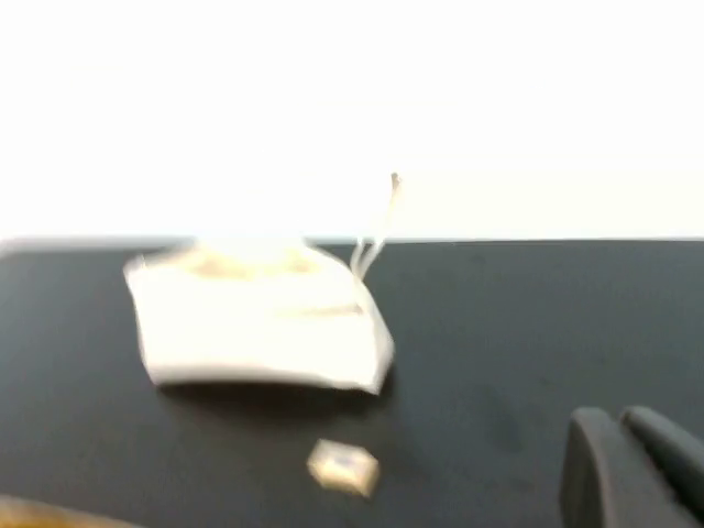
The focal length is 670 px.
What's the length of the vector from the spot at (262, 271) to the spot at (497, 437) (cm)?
22.6
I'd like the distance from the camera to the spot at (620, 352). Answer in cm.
44.7
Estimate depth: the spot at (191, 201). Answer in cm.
76.7
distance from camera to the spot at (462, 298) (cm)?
53.5
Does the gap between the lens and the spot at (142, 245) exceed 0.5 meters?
Yep
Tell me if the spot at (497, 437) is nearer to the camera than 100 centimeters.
Yep
